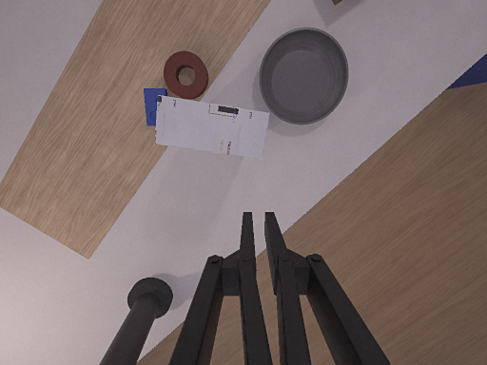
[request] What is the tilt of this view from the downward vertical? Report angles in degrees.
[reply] 14
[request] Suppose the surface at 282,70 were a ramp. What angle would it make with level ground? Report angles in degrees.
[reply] 0
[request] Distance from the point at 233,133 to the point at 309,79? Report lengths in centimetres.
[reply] 26.1
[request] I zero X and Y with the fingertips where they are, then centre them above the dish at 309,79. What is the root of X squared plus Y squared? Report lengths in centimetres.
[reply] 17.1
